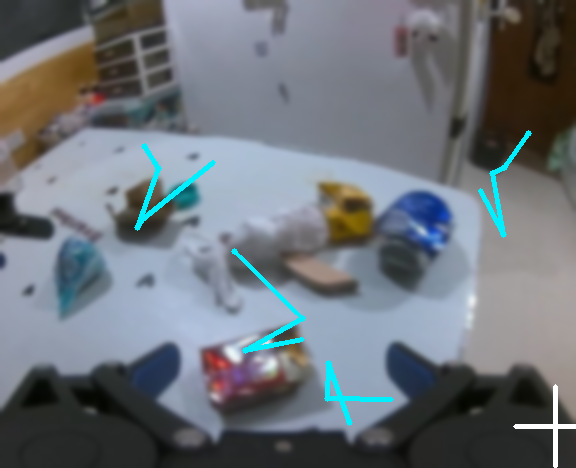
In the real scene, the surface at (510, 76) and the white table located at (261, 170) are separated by 275.9 centimeters, point to point.
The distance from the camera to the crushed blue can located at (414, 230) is 30.4 centimeters.
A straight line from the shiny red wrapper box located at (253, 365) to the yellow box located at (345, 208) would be 22.1 centimeters long.
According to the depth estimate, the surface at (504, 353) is 96.2 centimeters from the camera.
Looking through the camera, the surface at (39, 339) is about 28.8 centimeters away.
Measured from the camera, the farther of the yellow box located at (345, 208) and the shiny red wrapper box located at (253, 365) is the yellow box.
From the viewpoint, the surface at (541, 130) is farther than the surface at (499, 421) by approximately 204.7 centimeters.
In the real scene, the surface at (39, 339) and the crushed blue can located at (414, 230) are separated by 45.3 centimeters, point to point.
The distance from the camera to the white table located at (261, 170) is 53.7 centimeters.
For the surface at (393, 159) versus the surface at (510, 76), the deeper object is the surface at (510, 76).
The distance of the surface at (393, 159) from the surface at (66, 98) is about 158.2 centimeters.
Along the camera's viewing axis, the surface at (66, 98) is 125.4 centimeters out.
